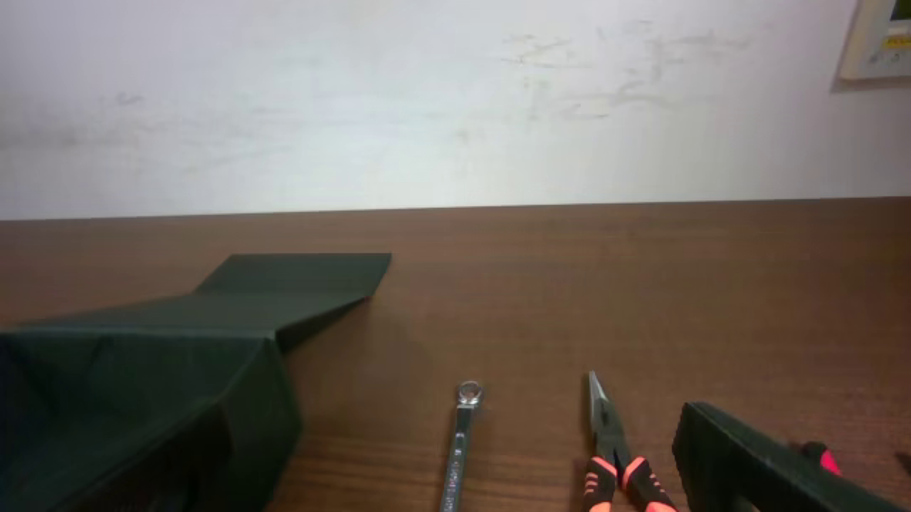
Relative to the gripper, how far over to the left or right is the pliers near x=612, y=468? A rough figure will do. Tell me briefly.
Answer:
For the pliers near x=612, y=468: 9 cm right.
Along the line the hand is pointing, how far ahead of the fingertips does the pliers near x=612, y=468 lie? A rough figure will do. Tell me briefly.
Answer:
About 11 cm, forward only.
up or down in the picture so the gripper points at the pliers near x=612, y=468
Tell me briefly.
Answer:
Shift down, then it points at the pliers near x=612, y=468.
